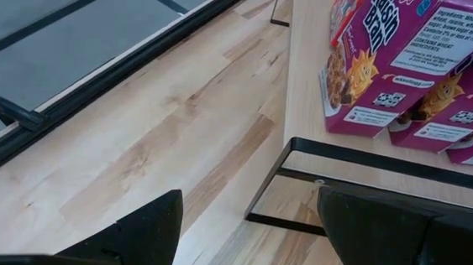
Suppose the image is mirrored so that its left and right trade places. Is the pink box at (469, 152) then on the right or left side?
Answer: Left.
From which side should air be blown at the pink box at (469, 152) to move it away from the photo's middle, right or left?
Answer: Left.
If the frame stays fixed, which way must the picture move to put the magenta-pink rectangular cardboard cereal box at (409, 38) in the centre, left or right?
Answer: Left.
